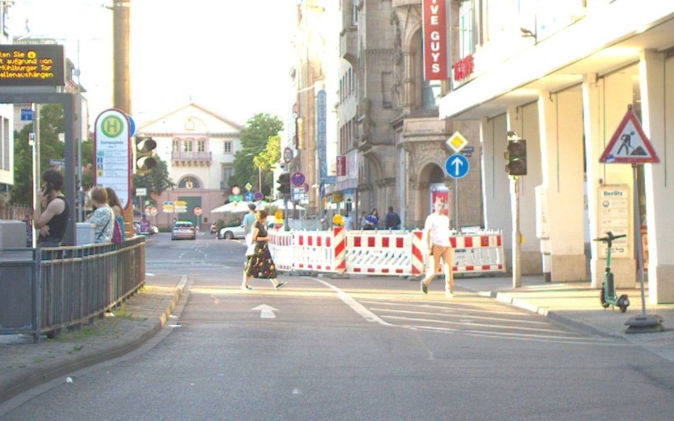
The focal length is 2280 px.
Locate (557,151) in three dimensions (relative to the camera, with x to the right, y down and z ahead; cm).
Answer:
(537, -141, 5563)

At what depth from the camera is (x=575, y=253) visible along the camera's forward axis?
49645 mm

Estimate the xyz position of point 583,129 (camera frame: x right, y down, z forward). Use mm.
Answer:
(5344, -1758, 49688)

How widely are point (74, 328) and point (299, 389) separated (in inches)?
217

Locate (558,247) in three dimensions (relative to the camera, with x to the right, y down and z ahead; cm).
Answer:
(539, 89, 5562)

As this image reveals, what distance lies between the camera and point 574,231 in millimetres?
49704

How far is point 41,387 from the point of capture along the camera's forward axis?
1903 centimetres

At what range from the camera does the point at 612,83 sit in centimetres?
4371

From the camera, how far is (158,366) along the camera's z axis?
2215 centimetres

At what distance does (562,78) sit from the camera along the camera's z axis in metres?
46.1

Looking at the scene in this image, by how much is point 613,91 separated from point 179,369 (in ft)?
76.6

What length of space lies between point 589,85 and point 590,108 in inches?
55.8

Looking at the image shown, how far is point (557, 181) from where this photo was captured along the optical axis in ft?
183

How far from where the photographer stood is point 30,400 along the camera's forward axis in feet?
58.8

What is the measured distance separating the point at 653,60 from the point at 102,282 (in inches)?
675

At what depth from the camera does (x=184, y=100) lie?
46627 mm
